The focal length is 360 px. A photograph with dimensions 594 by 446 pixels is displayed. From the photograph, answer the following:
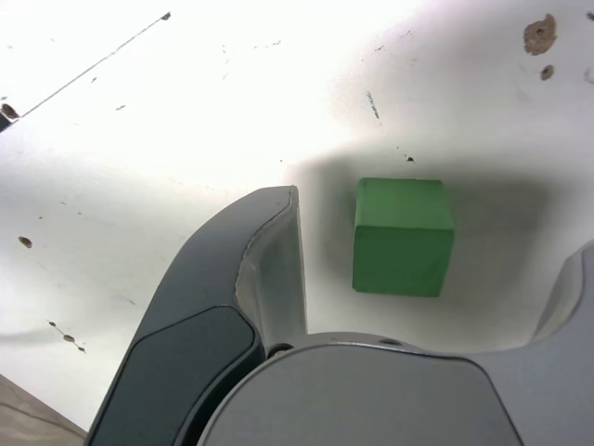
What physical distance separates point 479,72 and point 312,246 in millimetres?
120

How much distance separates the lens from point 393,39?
14.2cm

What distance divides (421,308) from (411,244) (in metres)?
0.093

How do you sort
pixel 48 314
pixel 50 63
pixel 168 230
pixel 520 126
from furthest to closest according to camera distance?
pixel 48 314, pixel 168 230, pixel 50 63, pixel 520 126

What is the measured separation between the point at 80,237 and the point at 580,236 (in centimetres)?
29.5

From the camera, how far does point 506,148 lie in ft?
0.522

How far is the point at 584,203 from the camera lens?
16.8 cm

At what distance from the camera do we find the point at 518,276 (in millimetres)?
199

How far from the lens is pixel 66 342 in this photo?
0.335 meters

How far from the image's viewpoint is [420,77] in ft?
0.488

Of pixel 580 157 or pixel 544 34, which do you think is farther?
pixel 580 157

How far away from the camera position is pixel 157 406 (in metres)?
0.060

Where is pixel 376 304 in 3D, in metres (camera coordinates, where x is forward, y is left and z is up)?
(0.232, -0.053, -0.052)

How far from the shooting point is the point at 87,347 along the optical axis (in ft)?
1.090

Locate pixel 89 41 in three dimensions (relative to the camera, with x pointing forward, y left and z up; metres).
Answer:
(0.164, 0.093, 0.083)

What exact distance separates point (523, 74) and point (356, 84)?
2.56 inches

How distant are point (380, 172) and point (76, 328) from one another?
29.7 cm

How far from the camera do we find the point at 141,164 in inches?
7.85

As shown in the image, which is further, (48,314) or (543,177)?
(48,314)

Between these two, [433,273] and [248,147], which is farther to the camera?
[248,147]

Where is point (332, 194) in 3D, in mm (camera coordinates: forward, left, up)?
(189, -20, 15)

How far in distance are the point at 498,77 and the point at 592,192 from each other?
0.073 metres

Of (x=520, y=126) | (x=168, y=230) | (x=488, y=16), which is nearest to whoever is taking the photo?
(x=488, y=16)
